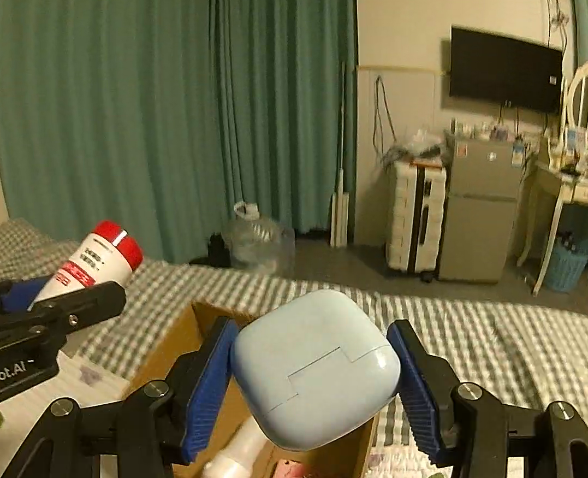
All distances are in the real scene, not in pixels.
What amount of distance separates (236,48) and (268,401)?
2265 millimetres

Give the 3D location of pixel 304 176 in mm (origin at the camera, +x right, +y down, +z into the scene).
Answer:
(65, -401, 2155)

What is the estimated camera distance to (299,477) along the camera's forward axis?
27.3 centimetres

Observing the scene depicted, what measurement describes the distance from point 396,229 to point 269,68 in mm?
1268

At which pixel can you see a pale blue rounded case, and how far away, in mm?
(308, 378), 89 mm

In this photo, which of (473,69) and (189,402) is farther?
(473,69)

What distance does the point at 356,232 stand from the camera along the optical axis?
221.8 centimetres

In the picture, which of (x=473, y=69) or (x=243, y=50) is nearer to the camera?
(x=473, y=69)

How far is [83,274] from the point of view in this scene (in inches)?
5.83

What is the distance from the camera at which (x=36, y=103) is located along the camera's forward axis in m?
0.851

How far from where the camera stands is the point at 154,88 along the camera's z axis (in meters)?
1.416

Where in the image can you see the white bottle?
[231, 465]

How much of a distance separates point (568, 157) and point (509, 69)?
59.1cm

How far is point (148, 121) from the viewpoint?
57.32 inches

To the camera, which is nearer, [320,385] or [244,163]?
[320,385]

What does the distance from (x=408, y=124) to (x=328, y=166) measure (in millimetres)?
569

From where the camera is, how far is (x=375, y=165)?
198.4 cm

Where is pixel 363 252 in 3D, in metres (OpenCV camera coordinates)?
(0.442, 0.088, 2.123)

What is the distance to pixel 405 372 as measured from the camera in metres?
0.089
